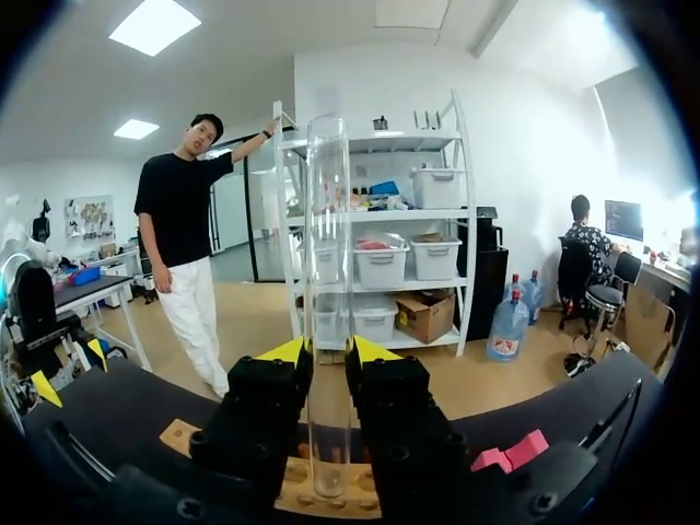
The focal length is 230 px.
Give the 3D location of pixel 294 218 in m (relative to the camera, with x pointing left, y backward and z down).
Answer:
(0.239, -1.336, -0.213)

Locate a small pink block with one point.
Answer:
(513, 452)

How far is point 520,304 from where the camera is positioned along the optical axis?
1101 mm

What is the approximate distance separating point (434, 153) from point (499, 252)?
2.899ft

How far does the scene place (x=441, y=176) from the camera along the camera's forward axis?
115.2 centimetres

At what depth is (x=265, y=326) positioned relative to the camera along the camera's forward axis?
2.087m

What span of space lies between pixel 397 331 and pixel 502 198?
1.388 metres

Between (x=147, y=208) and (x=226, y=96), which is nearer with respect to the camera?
(x=147, y=208)

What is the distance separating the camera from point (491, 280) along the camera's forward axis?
1.349 meters

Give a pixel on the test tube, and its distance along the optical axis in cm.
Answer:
(327,275), 10.6 cm

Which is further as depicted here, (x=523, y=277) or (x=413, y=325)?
(x=523, y=277)

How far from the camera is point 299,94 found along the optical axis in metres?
1.620

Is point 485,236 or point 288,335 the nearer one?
point 485,236

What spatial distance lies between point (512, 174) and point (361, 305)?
1.672 meters

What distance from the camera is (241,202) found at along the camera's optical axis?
10.899ft

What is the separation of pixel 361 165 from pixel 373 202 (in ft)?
1.382

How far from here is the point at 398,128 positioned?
1570 mm

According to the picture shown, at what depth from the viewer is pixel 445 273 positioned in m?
1.250

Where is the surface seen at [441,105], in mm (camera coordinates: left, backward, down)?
(-865, -1455, -1218)
